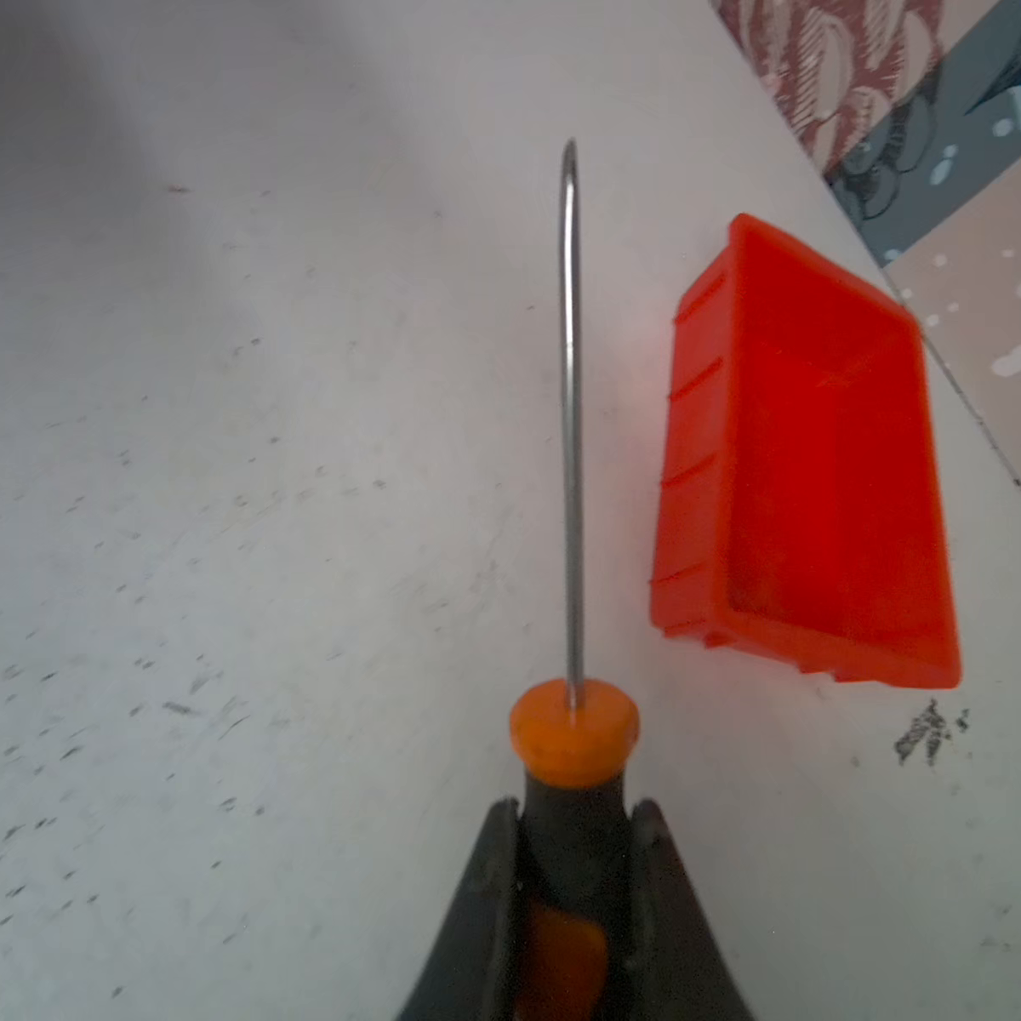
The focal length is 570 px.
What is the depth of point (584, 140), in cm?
34.2
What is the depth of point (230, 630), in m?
0.195
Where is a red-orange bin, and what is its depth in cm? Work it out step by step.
Position in the image: (801, 529)
Endpoints: (667, 436), (934, 460)
Apparent size = √((934 − 667)² + (460 − 436)²) = 268 px
True size ≈ 13.7 cm
Depth = focal length × true size / apparent size = 570 × 13.7 / 268 = 29.1 cm
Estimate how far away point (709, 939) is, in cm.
6.5
